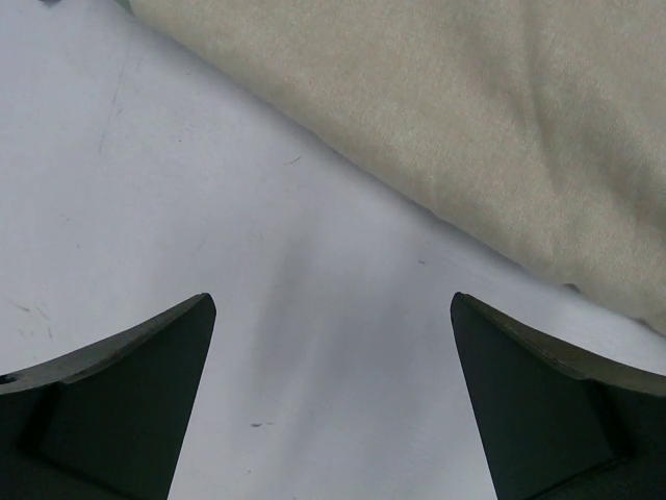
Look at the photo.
viewer distance to point (109, 246)	27.3 cm.
point (283, 259) camera distance	23.3 cm.
closer to camera (point (190, 364) vs point (92, 332))	Point (190, 364).
point (589, 65) compared to point (428, 333), nearer	Point (589, 65).
range point (283, 259) to point (92, 332)	16.2 cm.
point (534, 339) depth value	9.8 cm.
